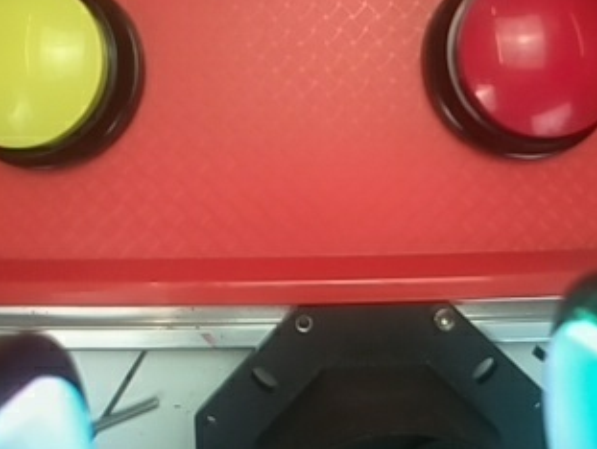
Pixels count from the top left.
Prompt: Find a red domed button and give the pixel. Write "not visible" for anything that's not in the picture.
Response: (532, 56)

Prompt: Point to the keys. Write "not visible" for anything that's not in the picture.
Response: not visible

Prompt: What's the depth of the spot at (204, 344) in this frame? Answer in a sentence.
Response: I'd say 11.3 inches.

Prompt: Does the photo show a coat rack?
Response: no

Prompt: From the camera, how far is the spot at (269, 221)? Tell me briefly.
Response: Depth: 11.2 inches.

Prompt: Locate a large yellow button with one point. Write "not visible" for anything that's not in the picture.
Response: (31, 68)

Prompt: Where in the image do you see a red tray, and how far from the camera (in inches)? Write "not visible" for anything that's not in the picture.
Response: (321, 231), 11.2 inches

